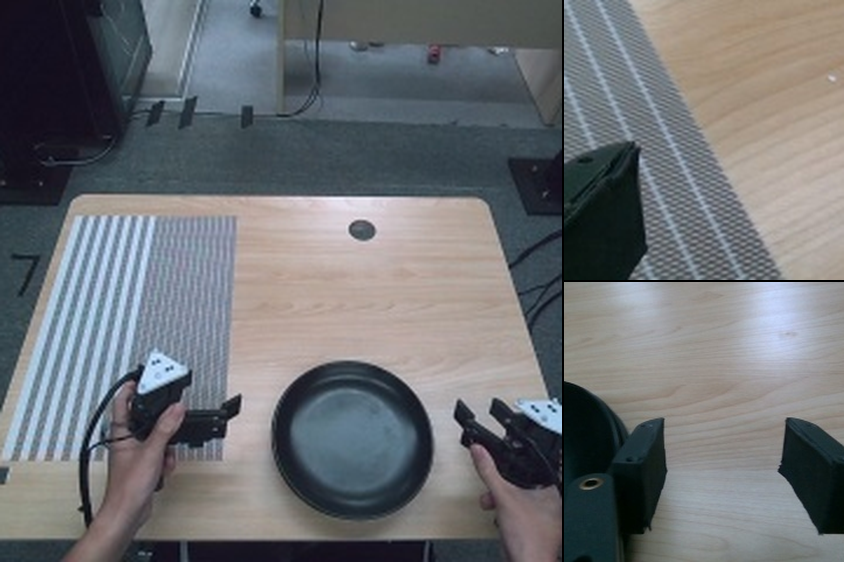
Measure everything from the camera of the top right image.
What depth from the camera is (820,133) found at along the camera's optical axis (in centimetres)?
19.2

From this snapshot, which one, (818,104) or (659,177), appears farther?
(818,104)

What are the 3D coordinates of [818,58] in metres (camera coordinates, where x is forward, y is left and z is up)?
(0.216, -0.053, 0.038)

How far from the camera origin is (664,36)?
0.702 ft

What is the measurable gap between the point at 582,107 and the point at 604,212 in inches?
4.37

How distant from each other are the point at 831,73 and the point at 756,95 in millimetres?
39

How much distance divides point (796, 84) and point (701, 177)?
6.2cm

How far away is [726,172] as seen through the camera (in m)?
0.178

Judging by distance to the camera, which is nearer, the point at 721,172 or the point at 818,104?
the point at 721,172

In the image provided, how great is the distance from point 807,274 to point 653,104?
3.41 inches

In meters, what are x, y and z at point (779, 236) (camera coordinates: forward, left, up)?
(0.166, -0.026, -0.034)

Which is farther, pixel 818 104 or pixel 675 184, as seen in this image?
pixel 818 104

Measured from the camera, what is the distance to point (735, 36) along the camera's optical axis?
21.8 cm

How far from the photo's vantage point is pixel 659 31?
21.5 centimetres

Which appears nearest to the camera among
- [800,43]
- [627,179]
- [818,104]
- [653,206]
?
[627,179]

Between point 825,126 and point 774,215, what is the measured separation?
0.047 metres

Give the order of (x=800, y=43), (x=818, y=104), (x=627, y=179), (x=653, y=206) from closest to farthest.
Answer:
(x=627, y=179)
(x=653, y=206)
(x=818, y=104)
(x=800, y=43)

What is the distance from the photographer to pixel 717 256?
160 mm

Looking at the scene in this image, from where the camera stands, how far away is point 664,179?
6.87 inches

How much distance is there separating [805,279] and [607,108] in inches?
3.77

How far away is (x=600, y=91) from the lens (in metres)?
0.194

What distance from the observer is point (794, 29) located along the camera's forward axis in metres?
0.225

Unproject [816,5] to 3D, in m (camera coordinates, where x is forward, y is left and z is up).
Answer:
(0.236, -0.057, 0.068)
